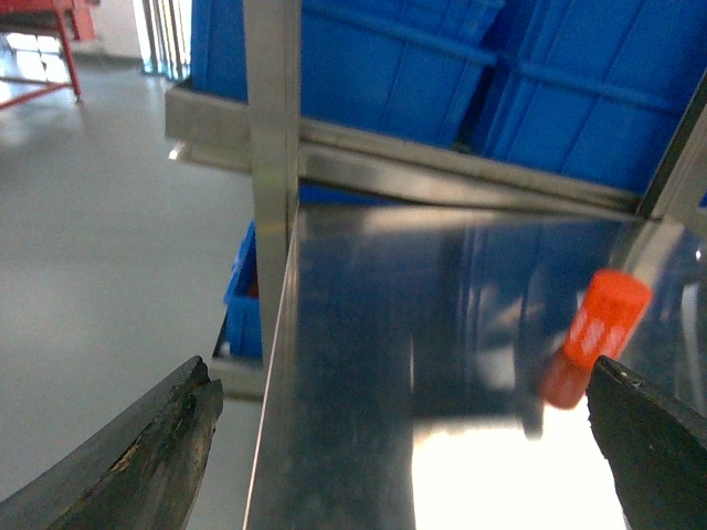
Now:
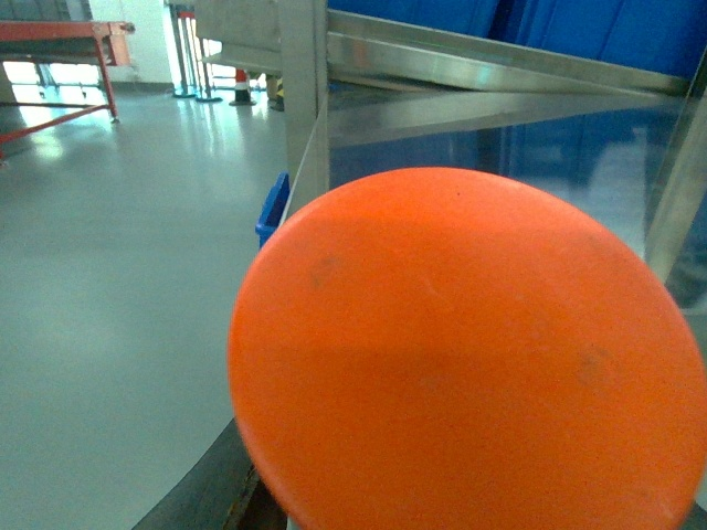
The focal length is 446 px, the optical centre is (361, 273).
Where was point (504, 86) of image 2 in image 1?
[469, 199]
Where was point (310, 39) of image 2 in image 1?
[283, 156]
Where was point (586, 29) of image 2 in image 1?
[549, 142]
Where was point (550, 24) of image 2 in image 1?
[517, 137]
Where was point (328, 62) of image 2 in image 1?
[300, 173]
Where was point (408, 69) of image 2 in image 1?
[377, 181]
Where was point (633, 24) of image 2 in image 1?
[593, 141]
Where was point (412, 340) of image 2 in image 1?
out of view
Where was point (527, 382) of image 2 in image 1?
out of view
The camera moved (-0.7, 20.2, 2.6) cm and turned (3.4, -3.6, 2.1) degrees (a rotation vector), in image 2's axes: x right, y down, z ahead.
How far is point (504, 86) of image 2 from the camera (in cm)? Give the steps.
In image 1: (469, 199)
Lens distortion: small
Without the rotation = (469, 199) rotated by (-3.4, 3.6, -2.1) degrees = (496, 220)
Disparity in y = 220 - 86 = 134 px
Pixels from centre = 220 - 273 = -53 px
Depth = (focal length * move down - pixels from centre * move ahead) / disparity = (446 * 20.2 - (-53) * 2.6) / 134 = (9009.2 - (-137.8)) / 134 = 9147 / 134 = 68.3 cm
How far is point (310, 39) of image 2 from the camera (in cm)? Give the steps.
In image 1: (283, 156)
Lens distortion: small
Without the rotation = (283, 156) rotated by (-3.4, 3.6, -2.1) degrees = (309, 187)
Disparity in y = 187 - 39 = 148 px
Pixels from centre = 187 - 273 = -86 px
Depth = (focal length * move down - pixels from centre * move ahead) / disparity = (446 * 20.2 - (-86) * 2.6) / 148 = (9009.2 - (-223.6)) / 148 = 9232.8 / 148 = 62.4 cm
